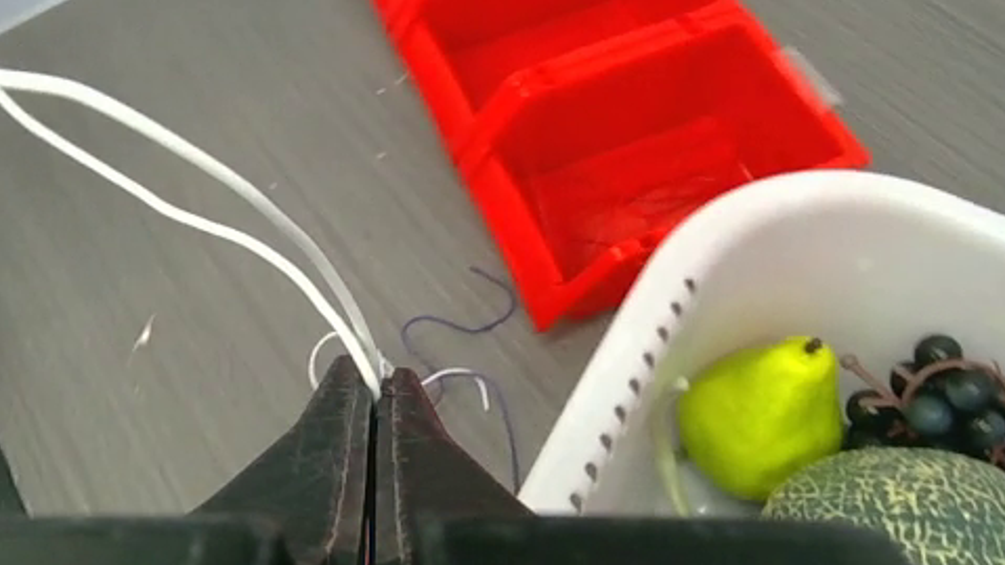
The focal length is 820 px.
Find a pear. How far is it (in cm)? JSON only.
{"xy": [760, 416], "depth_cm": 35.1}
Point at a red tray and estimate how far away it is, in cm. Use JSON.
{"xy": [603, 87], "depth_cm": 45.9}
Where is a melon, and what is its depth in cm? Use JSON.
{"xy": [970, 528], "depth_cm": 27.2}
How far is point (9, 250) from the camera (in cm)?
53.4
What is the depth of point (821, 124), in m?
0.416
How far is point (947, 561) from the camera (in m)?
0.267
